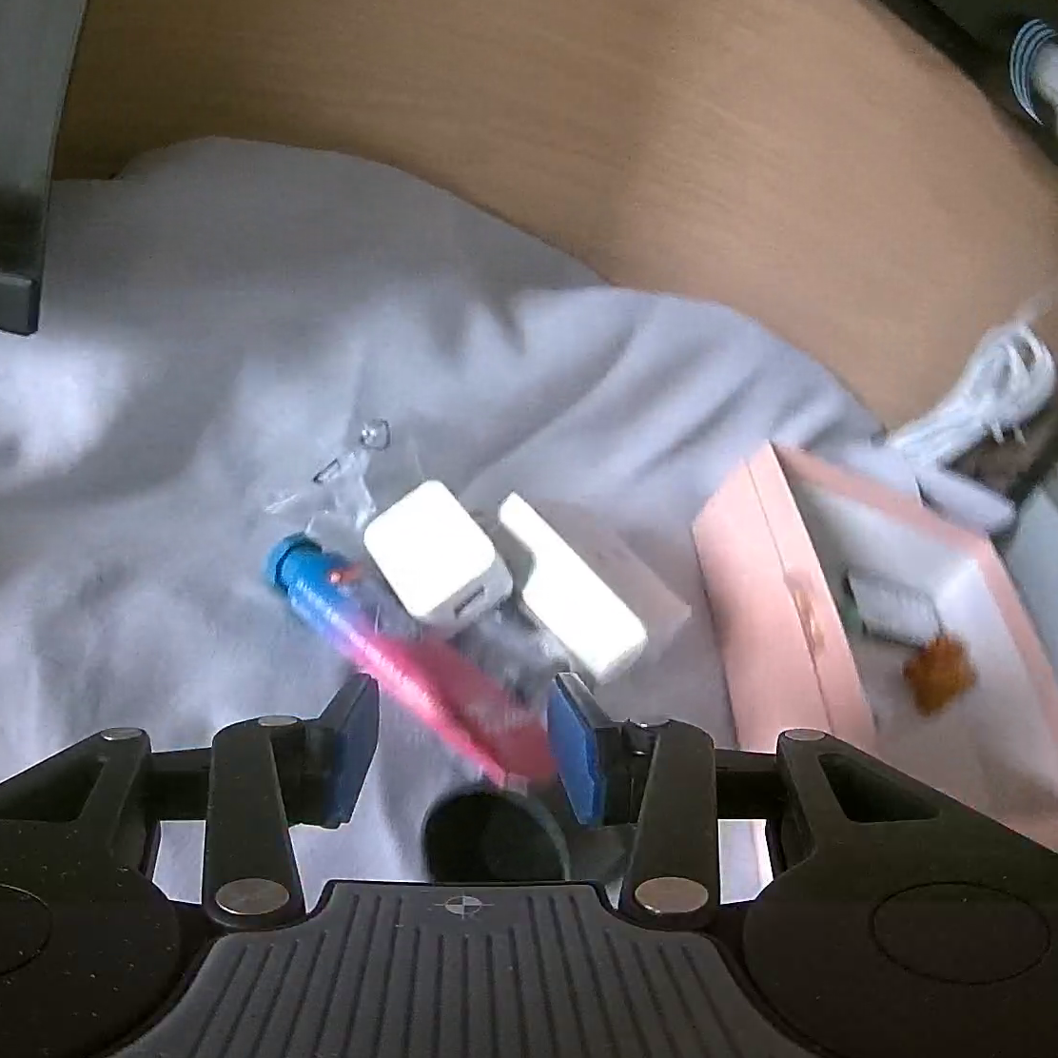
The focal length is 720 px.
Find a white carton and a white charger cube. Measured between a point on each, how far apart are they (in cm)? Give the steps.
White carton: at (581, 594), depth ≈ 23.0 cm
White charger cube: at (435, 565), depth ≈ 22.5 cm
Offset in the image plane ≈ 4.8 cm
Depth offset = 23.0 - 22.5 = 0.5 cm
Distance = √(offset in the image plane² + depth offset²) = √(4.8² + 0.5²) = 4.8 cm
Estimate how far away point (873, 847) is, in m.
0.062
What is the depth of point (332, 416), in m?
0.265
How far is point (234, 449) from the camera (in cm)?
25.9
